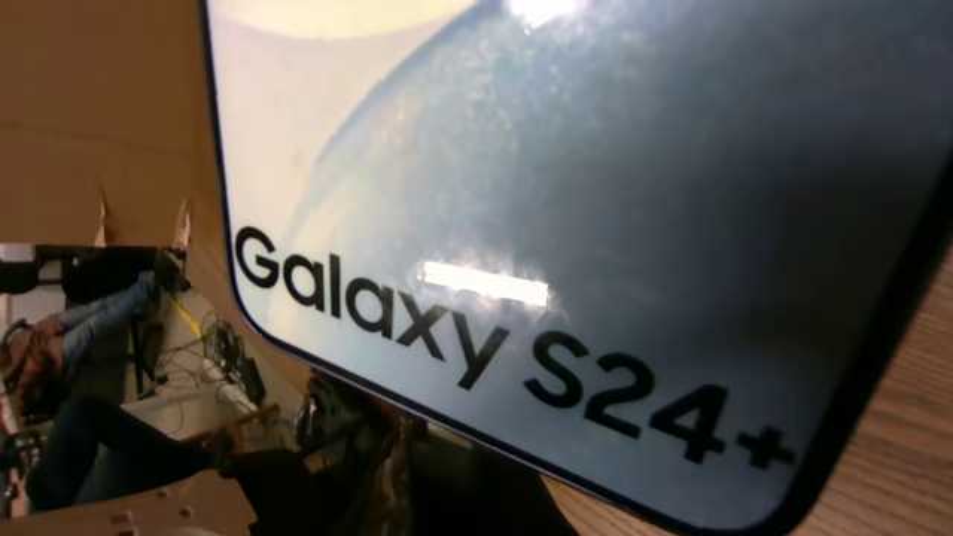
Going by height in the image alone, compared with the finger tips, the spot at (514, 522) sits lower.
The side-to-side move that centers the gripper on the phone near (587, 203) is 1 cm to the right.
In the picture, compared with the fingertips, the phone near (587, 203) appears higher.
